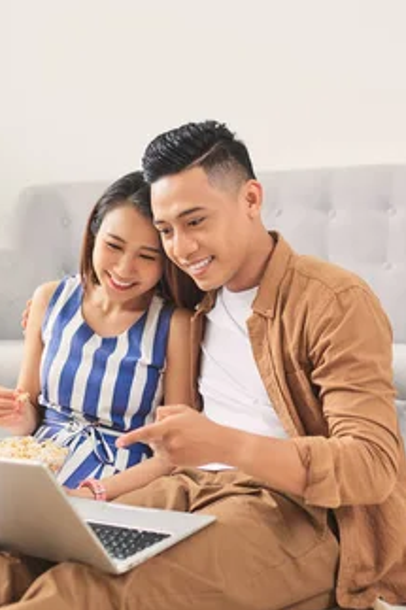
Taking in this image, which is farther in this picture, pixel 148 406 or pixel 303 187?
pixel 303 187

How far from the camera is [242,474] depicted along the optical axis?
70.8 inches

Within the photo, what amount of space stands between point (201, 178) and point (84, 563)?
1.92 ft

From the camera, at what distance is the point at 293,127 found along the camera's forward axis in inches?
142

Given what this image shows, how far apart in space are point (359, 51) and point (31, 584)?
238cm

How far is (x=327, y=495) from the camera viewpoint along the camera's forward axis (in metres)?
1.59

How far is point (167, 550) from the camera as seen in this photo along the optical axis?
5.13 feet

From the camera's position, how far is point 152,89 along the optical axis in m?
3.80

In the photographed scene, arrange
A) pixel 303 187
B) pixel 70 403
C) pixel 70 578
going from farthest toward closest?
pixel 303 187
pixel 70 403
pixel 70 578

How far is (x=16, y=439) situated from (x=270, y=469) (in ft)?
1.49

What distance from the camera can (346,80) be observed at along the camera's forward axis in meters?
3.54

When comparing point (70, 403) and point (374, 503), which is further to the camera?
point (70, 403)

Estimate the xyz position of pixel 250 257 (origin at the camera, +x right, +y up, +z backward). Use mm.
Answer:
(74, 74, -1815)

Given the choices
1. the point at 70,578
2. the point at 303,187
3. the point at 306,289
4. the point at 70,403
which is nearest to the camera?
the point at 70,578

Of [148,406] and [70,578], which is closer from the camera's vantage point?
[70,578]

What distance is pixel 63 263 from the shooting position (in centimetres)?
325

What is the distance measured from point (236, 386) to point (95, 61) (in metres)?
2.26

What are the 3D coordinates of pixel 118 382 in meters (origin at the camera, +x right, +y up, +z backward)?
(-0.15, -0.14, -2.05)

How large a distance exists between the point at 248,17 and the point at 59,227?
38.1 inches

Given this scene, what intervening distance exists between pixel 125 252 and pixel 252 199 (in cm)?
28

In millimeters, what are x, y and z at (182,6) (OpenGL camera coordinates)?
(-68, 975, -3755)

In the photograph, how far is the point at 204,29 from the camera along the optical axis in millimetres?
3723

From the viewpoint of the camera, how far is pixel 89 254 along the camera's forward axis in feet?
6.92
